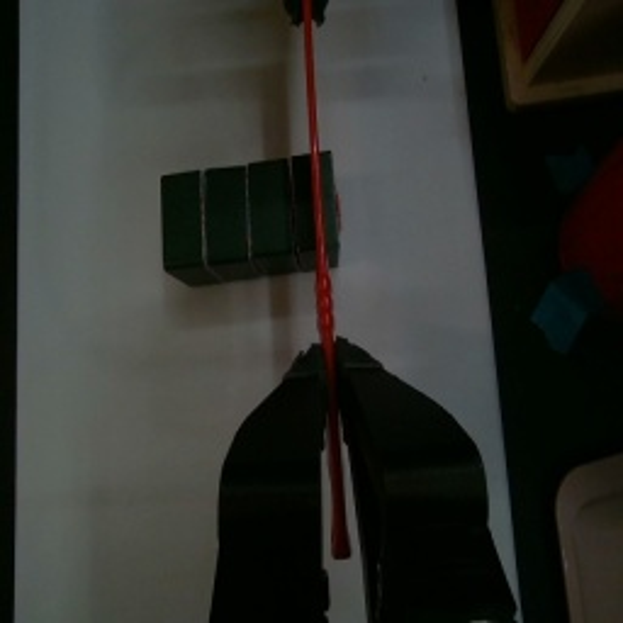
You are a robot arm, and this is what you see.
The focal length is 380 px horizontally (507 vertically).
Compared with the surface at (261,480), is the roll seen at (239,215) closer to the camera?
No.
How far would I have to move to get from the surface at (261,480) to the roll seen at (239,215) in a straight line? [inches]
4in.
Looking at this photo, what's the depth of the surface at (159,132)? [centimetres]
20cm.
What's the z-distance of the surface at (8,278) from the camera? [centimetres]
19cm.
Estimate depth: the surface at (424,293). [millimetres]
188mm.
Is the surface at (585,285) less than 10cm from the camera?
No.
